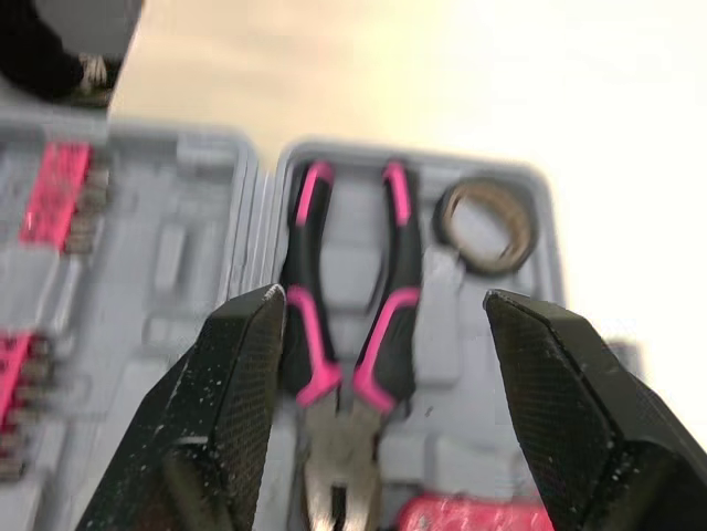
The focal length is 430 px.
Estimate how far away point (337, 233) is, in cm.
18.2
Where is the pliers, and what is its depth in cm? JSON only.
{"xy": [343, 475], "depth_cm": 14.5}
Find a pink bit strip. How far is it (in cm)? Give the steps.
Pixel: (327, 376)
Opposite edges: (310, 295), (320, 397)
Size in pixels = √((320 − 310)² + (397 − 295)²) = 102 px
Actual size ≈ 3.7 cm
Distance from the camera = focal length × actual size / size in pixels = 430 × 3.7 / 102 = 15.6 cm
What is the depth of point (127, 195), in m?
0.178
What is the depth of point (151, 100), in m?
0.202
